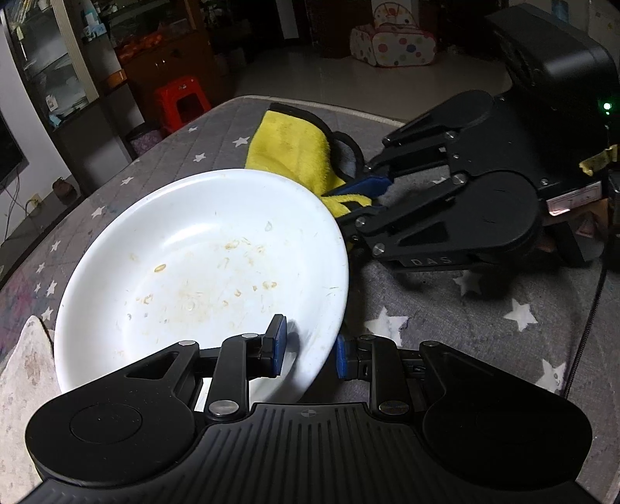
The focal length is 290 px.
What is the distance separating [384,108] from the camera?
1.805 m

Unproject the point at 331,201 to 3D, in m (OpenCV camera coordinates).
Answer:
(0.016, -0.035, 0.188)

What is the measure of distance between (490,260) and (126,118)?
85.72 inches

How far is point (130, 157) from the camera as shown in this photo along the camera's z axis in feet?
5.037

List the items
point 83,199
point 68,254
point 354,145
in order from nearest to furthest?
1. point 354,145
2. point 68,254
3. point 83,199

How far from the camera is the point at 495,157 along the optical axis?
11.6 cm

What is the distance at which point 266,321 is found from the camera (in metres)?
0.167

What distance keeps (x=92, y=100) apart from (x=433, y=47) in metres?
3.050

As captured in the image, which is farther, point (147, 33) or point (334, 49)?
point (334, 49)

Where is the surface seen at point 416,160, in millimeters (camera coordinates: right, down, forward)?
(68, -59, 166)

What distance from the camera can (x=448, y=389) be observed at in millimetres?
63

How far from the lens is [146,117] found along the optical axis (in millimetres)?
1646

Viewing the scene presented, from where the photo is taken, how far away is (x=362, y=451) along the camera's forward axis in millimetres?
48

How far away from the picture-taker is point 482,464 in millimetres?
37

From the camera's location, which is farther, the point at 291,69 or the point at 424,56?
the point at 291,69

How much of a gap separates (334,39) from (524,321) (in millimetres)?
3667

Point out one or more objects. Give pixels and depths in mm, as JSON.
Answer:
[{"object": "yellow cloth", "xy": [290, 151], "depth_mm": 230}, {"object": "grey star-patterned cover", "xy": [445, 321], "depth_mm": 162}, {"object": "white shallow bowl", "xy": [201, 263], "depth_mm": 205}]

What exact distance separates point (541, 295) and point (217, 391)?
20.8 centimetres
